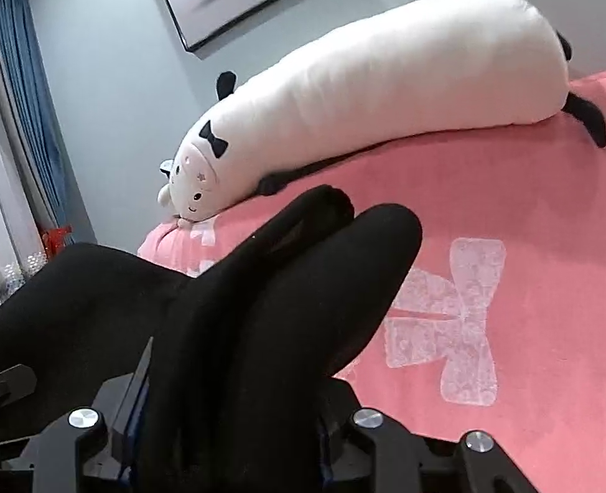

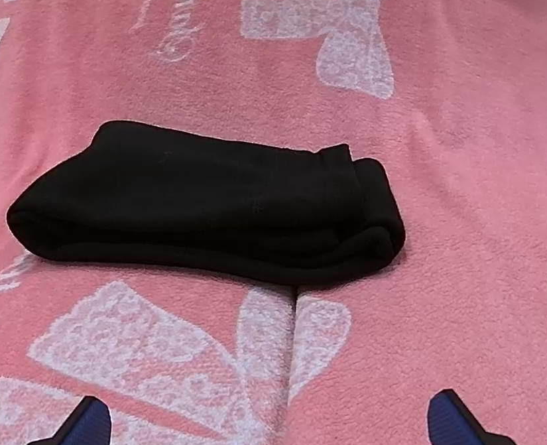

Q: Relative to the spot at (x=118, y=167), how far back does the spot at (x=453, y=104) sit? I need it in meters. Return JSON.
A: {"value_m": 0.136}
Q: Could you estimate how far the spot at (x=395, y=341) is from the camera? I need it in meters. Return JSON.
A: {"value_m": 0.225}
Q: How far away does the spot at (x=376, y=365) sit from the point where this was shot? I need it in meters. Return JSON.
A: {"value_m": 0.214}
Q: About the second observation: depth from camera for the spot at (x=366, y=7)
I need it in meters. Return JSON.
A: {"value_m": 0.496}
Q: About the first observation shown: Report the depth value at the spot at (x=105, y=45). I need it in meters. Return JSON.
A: {"value_m": 1.066}
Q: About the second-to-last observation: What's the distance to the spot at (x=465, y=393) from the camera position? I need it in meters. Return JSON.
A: {"value_m": 0.549}
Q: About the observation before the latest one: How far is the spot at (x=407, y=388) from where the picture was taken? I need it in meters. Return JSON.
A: {"value_m": 0.593}
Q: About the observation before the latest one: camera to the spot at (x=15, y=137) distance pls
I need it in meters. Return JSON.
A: {"value_m": 1.047}
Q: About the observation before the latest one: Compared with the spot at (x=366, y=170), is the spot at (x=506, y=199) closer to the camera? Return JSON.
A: {"value": true}
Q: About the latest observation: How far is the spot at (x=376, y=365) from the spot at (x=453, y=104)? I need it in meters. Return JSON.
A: {"value_m": 0.374}
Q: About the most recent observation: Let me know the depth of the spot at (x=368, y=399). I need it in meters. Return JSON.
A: {"value_m": 0.194}
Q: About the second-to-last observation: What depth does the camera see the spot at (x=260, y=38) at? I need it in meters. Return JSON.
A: {"value_m": 0.893}
